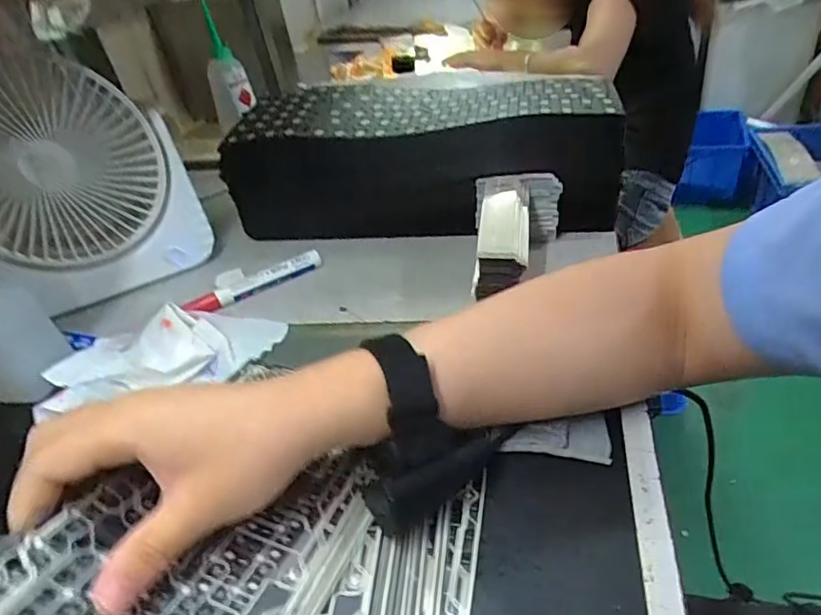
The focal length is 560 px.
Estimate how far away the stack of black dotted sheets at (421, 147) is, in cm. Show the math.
Edges: (219, 160), (623, 149)
True size parallel to the image plane ≈ 40.2 cm
Apparent size = √((623 − 219)² + (160 − 149)²) = 404 px
Depth = focal length × true size ÷ apparent size = 560 × 40.2 ÷ 404 = 55.7 cm
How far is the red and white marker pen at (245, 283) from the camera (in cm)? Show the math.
Edges: (188, 311), (320, 256)
True size parallel to the image plane ≈ 13.0 cm
Apparent size = √((320 − 188)² + (311 − 256)²) = 143 px
Depth = focal length × true size ÷ apparent size = 560 × 13.0 ÷ 143 = 50.9 cm
